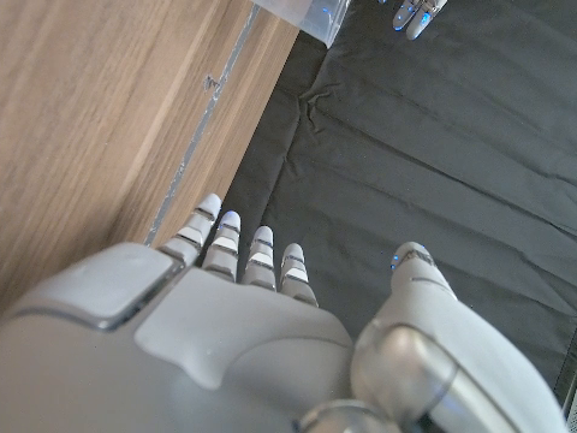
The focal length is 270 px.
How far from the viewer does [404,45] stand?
1.926ft

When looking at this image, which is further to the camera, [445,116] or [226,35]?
[445,116]

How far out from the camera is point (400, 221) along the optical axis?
56.9 cm

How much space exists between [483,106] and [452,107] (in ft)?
0.229

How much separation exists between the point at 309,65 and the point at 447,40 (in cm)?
30.5

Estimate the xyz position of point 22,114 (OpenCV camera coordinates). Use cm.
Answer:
(-10.8, -3.8, 10.8)

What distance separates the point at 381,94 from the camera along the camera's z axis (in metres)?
0.580

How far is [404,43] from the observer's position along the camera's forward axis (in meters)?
0.587

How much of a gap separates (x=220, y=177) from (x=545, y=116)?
0.706 m

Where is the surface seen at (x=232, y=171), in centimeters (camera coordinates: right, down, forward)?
(-10.9, -8.0, 51.6)

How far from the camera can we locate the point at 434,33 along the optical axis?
1.941ft

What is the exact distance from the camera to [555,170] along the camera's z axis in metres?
0.598

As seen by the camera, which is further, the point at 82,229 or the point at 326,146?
the point at 326,146

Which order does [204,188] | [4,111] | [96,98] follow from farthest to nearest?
[204,188]
[96,98]
[4,111]

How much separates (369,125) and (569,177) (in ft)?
1.496

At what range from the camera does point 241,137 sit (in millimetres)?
471

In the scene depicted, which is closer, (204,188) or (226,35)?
(226,35)

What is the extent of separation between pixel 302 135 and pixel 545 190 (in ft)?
1.782

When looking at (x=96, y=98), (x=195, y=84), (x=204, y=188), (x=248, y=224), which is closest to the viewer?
(x=96, y=98)

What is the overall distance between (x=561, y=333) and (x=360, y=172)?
553 millimetres

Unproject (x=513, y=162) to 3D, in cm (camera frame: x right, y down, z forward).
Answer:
(48.9, -10.7, 59.3)

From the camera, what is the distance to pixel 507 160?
59.2 cm

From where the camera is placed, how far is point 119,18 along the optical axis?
13.5 cm
